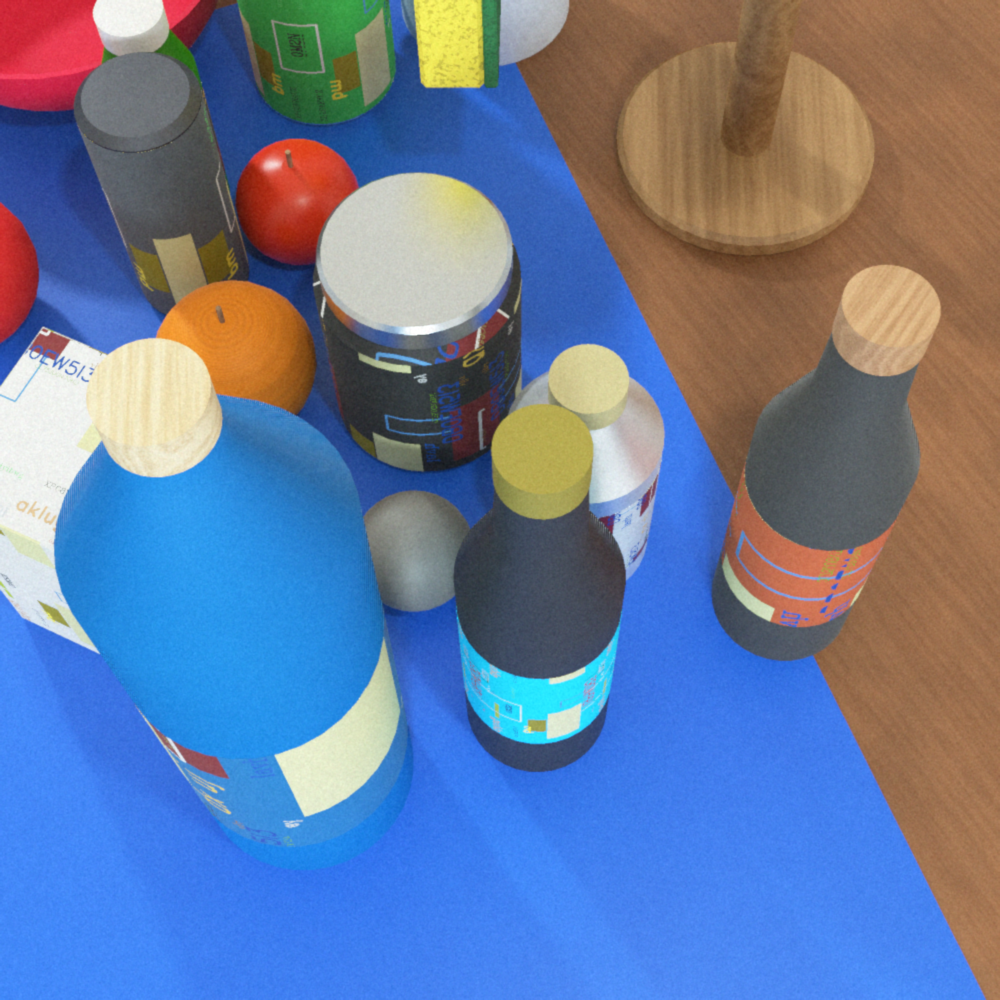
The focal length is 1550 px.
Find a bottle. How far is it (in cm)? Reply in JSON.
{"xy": [238, 606], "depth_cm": 41.2}
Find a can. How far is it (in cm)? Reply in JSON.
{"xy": [161, 174], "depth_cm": 64.8}
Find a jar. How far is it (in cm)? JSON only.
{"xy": [420, 318], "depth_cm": 60.9}
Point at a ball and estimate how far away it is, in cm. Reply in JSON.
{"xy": [415, 548], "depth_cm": 64.0}
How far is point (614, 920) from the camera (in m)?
0.621
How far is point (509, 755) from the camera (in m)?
0.635
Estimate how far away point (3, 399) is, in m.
0.588
